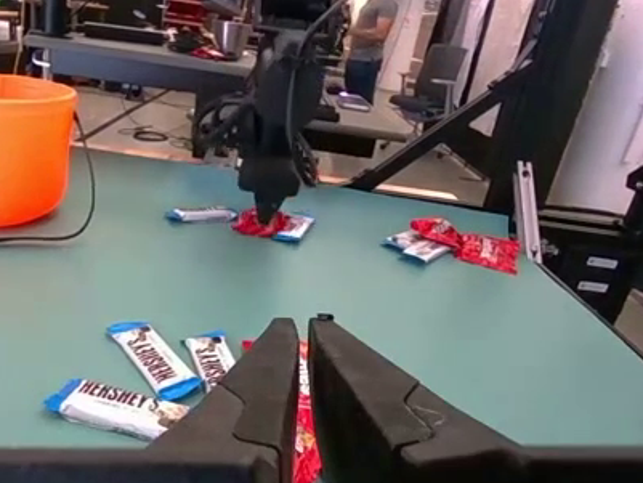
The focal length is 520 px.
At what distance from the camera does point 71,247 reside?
477mm

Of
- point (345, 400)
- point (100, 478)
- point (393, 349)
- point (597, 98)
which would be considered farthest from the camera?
point (597, 98)

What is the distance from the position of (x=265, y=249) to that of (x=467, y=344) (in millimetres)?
224

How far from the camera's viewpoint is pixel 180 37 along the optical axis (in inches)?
47.25

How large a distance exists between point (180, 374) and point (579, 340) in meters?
0.378

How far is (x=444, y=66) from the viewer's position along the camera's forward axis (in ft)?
16.317

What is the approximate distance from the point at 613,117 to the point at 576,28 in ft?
11.308

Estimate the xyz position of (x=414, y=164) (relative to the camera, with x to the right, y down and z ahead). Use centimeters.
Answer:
(14.9, -12.7, 88.5)

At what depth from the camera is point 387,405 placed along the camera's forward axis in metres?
0.069

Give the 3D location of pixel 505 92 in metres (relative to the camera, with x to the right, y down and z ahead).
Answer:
(0.257, -0.211, 0.775)

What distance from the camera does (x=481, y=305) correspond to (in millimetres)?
540

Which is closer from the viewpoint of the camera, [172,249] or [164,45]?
[172,249]

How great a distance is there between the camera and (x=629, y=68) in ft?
11.961

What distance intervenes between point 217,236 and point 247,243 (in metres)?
0.035

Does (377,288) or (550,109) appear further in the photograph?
(550,109)

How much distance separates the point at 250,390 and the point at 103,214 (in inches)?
21.59

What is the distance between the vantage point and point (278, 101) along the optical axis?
46.9 centimetres

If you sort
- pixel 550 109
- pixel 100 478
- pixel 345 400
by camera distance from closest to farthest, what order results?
1. pixel 100 478
2. pixel 345 400
3. pixel 550 109

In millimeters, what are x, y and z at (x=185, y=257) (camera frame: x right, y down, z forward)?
(-137, 16, 506)

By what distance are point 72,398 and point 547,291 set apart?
1.678ft

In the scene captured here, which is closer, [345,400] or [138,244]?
[345,400]

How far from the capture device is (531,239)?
0.735 m

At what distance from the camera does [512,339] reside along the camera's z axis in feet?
1.605
